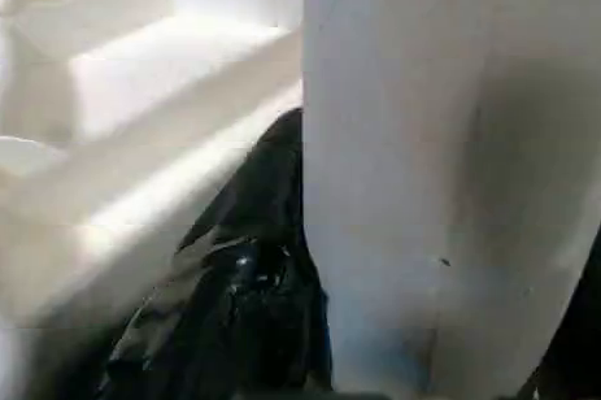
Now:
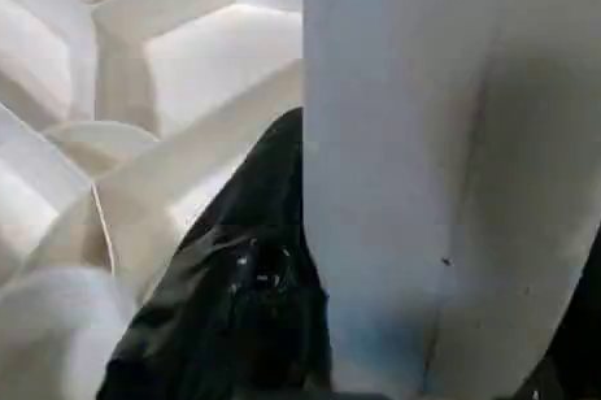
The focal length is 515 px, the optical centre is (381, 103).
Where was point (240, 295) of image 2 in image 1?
on the gripper
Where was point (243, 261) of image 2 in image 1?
on the gripper
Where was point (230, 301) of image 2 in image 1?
on the gripper
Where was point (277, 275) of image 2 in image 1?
on the gripper
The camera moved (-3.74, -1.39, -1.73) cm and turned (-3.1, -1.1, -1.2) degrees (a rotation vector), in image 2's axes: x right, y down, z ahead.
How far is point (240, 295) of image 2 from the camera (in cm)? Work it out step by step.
In image 1: it moves with the camera, so can't triangulate
Estimated depth: about 6.0 cm
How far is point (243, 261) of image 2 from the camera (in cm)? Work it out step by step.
In image 1: it moves with the camera, so can't triangulate
Estimated depth: about 6.2 cm
